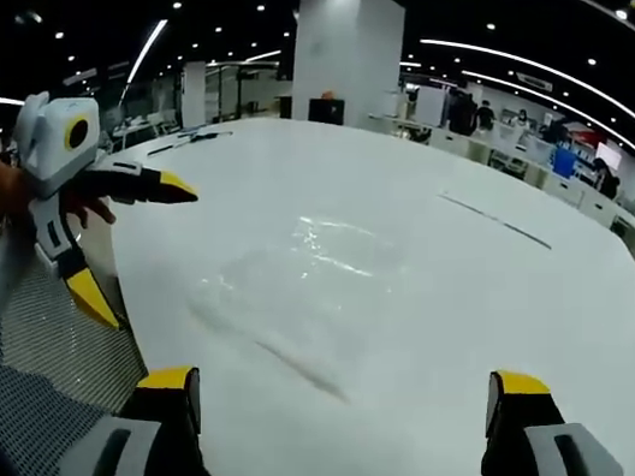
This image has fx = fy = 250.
Find the depth of pixel (265, 247). That's 329 millimeters.
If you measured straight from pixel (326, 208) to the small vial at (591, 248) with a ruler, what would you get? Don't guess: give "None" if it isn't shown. None
What's the z-distance of the white pillar at (342, 57) from the camera? Don't guess: give "None" if it isn't shown. It's roughly 2410 millimeters from the lens.
